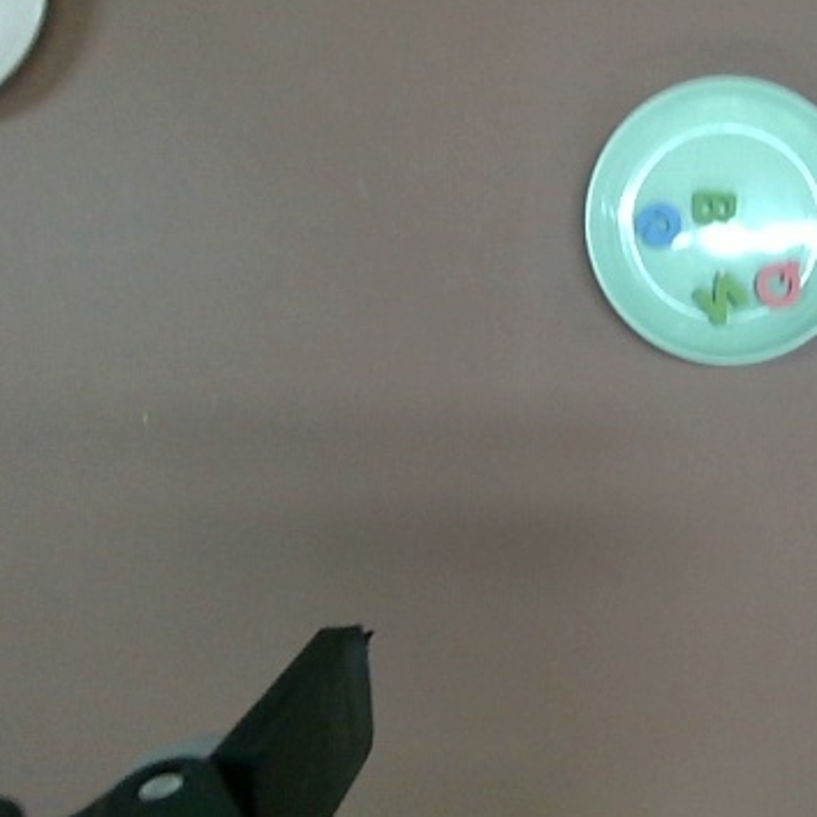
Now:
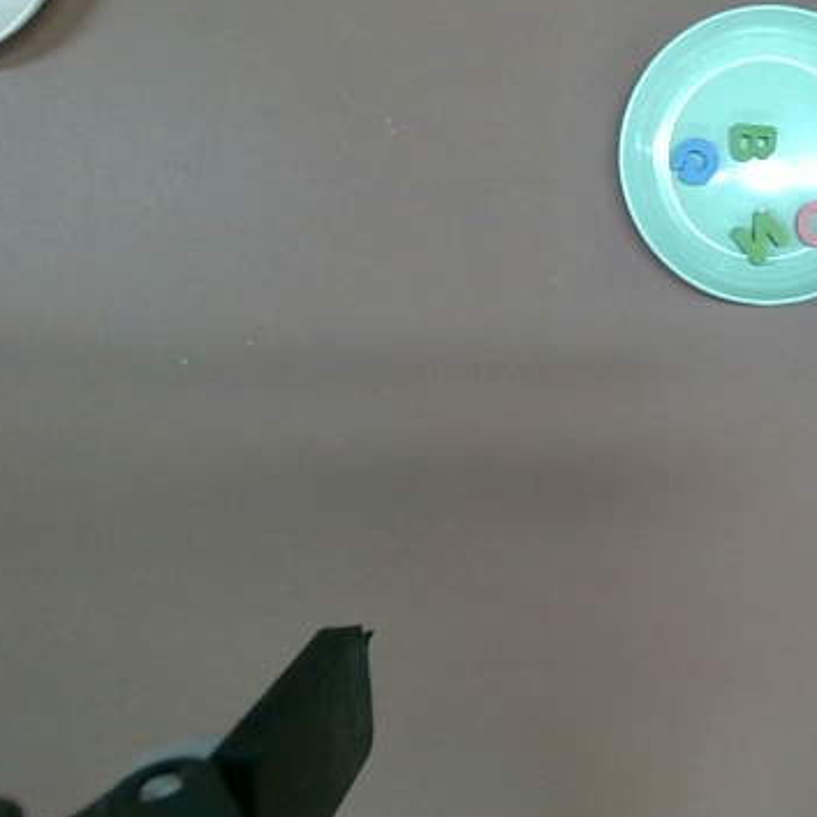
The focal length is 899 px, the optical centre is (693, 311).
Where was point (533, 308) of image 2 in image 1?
[498, 366]
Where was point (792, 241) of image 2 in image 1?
[751, 302]
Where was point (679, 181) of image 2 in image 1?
[642, 244]
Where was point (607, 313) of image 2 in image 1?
[571, 371]
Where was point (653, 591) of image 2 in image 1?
[614, 649]
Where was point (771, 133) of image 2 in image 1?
[732, 199]
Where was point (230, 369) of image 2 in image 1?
[192, 425]
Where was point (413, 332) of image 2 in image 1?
[378, 389]
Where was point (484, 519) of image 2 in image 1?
[446, 577]
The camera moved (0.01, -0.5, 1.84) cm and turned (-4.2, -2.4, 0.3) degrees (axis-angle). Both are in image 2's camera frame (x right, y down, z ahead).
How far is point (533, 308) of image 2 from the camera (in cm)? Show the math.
In image 1: (498, 366)
Lens distortion: small
Without the rotation = (498, 366) rotated by (4.2, 2.4, -0.3) degrees = (538, 301)
Parallax in y = 301 - 308 = -7 px, too small to triangulate
Depth ~ 63.2 cm
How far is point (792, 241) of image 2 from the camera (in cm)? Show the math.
In image 1: (751, 302)
Lens distortion: small
Without the rotation = (751, 302) rotated by (4.2, 2.4, -0.3) degrees = (789, 235)
Parallax in y = 235 - 241 = -6 px, too small to triangulate
Depth ~ 61.8 cm
